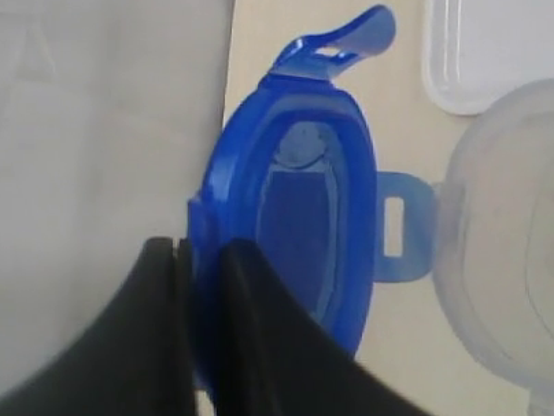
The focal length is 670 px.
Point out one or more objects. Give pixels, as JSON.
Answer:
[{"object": "blue lid", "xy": [305, 228]}]

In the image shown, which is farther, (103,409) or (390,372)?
(390,372)

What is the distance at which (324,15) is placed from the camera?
49.4 cm

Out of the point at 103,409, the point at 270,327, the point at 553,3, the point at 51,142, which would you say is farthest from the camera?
the point at 51,142

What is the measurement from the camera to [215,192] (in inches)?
5.18

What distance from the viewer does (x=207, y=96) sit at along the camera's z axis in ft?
1.925

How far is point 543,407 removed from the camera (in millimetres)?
344

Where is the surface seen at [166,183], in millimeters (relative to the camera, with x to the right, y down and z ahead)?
(-92, -20, 559)

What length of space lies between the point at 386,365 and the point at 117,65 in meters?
0.304

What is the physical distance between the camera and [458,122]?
0.396 metres

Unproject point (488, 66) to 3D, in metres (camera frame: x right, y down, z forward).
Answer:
(0.117, -0.079, 0.385)

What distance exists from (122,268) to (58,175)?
9.1cm

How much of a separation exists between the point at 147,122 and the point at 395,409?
1.633 feet

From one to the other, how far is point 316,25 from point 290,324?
43.7 cm

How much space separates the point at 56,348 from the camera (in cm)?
49.5

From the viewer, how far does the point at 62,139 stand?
49.9cm

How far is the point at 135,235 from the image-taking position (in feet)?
1.766

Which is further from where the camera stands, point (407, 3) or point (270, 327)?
point (407, 3)
